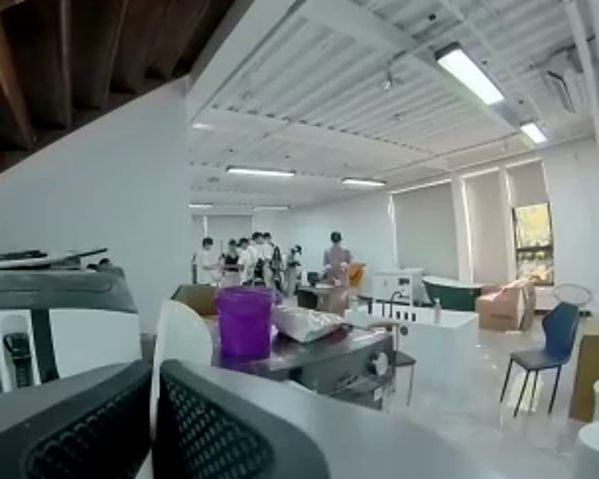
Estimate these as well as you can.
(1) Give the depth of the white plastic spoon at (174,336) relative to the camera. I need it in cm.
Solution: 12.1 cm
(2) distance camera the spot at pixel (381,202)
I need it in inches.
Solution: 231.4 in
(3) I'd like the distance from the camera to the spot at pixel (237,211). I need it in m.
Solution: 5.838 m
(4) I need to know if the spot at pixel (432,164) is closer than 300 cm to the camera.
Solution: No
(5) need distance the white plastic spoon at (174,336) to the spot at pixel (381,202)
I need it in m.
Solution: 6.009 m
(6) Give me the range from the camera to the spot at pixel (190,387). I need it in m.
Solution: 0.087 m
